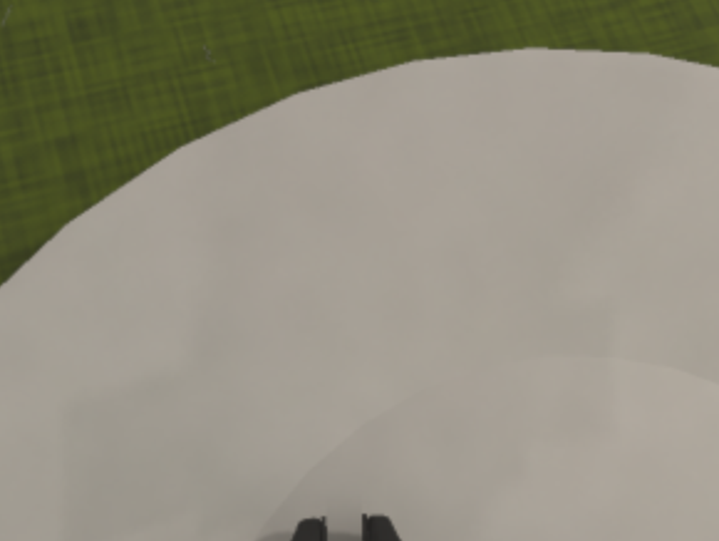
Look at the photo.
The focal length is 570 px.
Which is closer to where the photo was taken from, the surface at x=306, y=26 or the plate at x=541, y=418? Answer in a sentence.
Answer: Of the surface at x=306, y=26 and the plate at x=541, y=418, the one in front from the camera's view is the plate at x=541, y=418.
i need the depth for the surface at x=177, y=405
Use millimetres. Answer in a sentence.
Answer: Looking through the camera, the surface at x=177, y=405 is about 87 mm away.
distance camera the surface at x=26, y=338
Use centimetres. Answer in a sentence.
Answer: The estimated depth of the surface at x=26, y=338 from the camera is 8.3 cm.
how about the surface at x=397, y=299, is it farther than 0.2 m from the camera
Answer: no
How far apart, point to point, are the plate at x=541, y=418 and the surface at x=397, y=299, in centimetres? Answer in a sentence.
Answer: A string stretched from the plate at x=541, y=418 to the surface at x=397, y=299 would measure 3.3 cm.
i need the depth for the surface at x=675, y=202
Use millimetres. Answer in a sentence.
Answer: The surface at x=675, y=202 lies at roughly 108 mm from the camera.
